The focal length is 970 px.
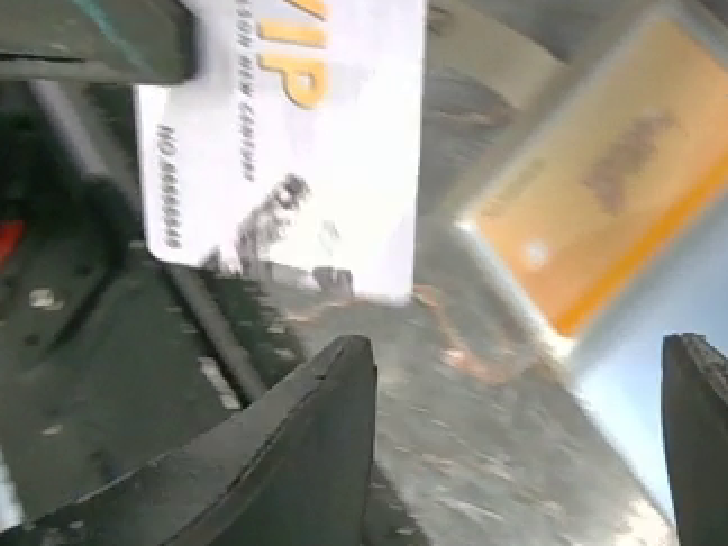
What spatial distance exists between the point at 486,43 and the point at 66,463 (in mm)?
238

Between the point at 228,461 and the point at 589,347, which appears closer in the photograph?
the point at 228,461

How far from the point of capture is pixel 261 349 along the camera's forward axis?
37.0 cm

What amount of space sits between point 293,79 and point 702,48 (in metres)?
0.144

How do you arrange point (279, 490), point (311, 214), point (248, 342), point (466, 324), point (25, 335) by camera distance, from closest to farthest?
point (279, 490) < point (311, 214) < point (466, 324) < point (248, 342) < point (25, 335)

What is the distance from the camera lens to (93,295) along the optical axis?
42.9 centimetres

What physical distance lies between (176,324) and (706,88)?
0.227 m

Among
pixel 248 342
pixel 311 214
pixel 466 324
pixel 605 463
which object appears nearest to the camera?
pixel 311 214

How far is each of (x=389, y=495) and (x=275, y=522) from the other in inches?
8.95

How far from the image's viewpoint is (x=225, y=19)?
17.2 cm

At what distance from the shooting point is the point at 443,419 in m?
0.305

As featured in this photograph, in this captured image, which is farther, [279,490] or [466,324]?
[466,324]

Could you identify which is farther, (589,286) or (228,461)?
(589,286)

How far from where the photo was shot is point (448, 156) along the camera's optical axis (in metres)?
0.327

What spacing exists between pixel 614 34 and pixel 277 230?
151mm

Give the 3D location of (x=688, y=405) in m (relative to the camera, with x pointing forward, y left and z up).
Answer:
(0.116, -0.040, -0.017)

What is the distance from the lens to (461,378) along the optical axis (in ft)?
0.997

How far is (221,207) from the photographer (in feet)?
0.615

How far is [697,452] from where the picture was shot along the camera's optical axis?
0.367 feet

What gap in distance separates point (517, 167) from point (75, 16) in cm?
15.6

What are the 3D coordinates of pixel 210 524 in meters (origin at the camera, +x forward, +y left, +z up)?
(0.081, 0.012, -0.020)

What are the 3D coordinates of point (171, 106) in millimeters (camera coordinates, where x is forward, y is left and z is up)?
(182, 34, 30)

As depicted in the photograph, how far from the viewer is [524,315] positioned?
0.285 metres
